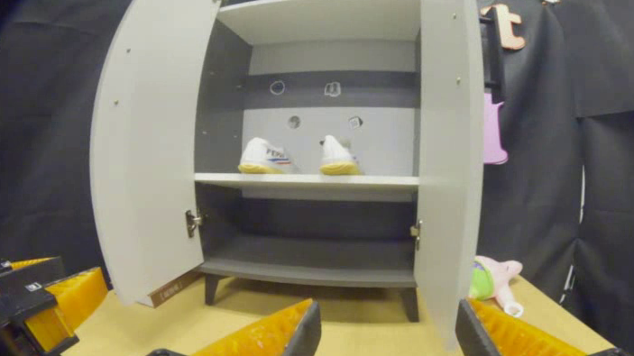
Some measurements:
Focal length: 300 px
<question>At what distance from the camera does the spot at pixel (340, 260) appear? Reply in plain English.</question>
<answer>Relative to the camera, the spot at pixel (340, 260) sits at a depth of 0.588 m.</answer>
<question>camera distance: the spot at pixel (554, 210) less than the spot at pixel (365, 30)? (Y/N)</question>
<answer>N</answer>
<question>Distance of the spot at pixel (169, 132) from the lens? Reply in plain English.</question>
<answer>The spot at pixel (169, 132) is at a depth of 0.489 m.</answer>
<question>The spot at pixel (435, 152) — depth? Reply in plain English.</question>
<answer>The spot at pixel (435, 152) has a depth from the camera of 0.368 m.</answer>
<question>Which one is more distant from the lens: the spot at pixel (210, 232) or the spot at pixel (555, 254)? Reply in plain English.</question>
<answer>Between the spot at pixel (210, 232) and the spot at pixel (555, 254), the more distant from the lens is the spot at pixel (555, 254).</answer>
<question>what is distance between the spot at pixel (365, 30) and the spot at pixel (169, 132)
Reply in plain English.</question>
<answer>The distance of the spot at pixel (365, 30) from the spot at pixel (169, 132) is about 0.567 m.</answer>
